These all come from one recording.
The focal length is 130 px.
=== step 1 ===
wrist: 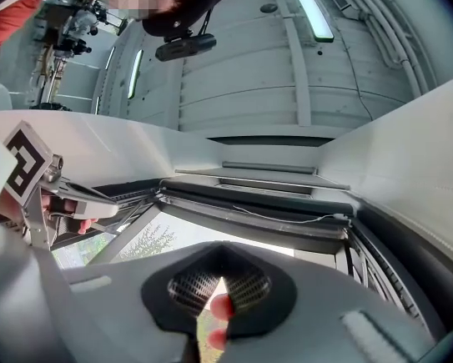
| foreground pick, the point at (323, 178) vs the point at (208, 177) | point at (323, 178) |
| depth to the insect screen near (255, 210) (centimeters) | 33 |
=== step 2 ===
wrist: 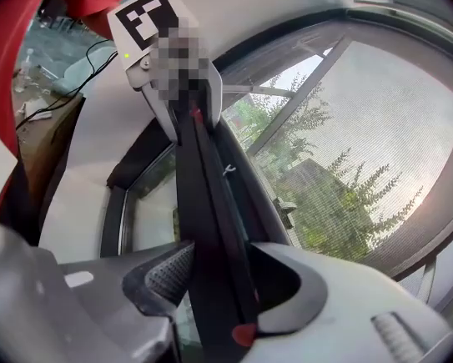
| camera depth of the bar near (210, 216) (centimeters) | 11 |
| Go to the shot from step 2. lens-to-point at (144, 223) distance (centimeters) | 64 |
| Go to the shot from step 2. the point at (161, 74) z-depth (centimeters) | 11 |
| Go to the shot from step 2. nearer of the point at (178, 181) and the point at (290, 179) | point at (178, 181) |
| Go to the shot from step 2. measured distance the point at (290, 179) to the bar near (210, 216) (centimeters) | 42 |
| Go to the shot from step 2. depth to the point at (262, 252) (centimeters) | 8 |
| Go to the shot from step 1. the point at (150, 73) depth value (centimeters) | 193 |
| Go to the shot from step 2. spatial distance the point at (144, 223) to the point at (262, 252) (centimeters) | 78 |
